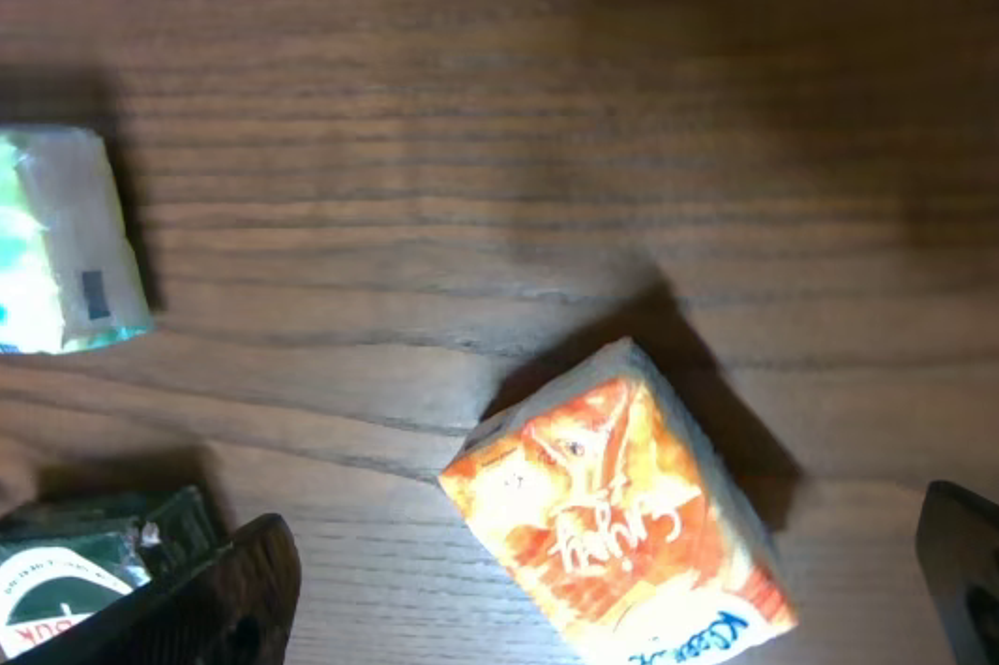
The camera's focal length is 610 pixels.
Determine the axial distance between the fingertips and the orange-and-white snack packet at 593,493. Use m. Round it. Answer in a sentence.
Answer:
The axial distance from the jaws to the orange-and-white snack packet at 593,493 is 0.03 meters.
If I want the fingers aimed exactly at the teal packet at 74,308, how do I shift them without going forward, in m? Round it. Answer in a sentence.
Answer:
Depth aside, aligning with the teal packet at 74,308 needs a move of 0.12 meters to the left and 0.02 meters up.
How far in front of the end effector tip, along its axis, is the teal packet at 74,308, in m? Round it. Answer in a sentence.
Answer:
The fingertips would draw level with the teal packet at 74,308 after a forward move of 0.06 meters.
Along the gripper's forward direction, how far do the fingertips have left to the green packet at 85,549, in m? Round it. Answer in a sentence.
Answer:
Along the tool axis, the green packet at 85,549 sits beyond the tool tip by 0.05 meters.
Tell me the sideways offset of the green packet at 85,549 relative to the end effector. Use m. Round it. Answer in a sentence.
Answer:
The left-right offset of the green packet at 85,549 with respect to the end effector is 0.14 meters to the left.
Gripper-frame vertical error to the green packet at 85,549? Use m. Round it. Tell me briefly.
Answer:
It's 0.05 meters down in the gripper's frame.
